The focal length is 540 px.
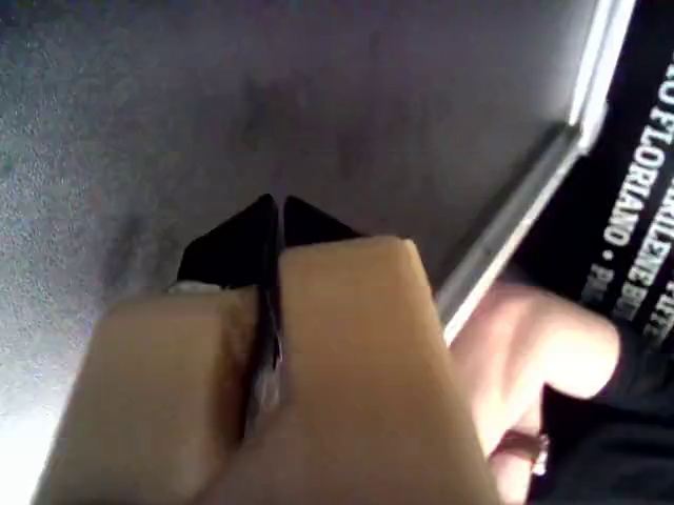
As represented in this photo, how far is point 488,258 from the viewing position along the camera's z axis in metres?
0.470

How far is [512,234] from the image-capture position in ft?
1.565
